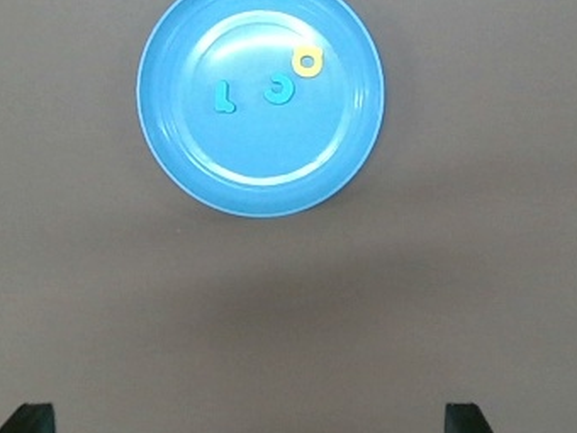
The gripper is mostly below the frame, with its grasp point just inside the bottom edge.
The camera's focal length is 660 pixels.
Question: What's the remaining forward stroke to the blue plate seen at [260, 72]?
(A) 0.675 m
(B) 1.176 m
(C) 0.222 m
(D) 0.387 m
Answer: (D) 0.387 m

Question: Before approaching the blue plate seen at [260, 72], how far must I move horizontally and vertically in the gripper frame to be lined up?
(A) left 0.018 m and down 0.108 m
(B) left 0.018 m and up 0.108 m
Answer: (B) left 0.018 m and up 0.108 m

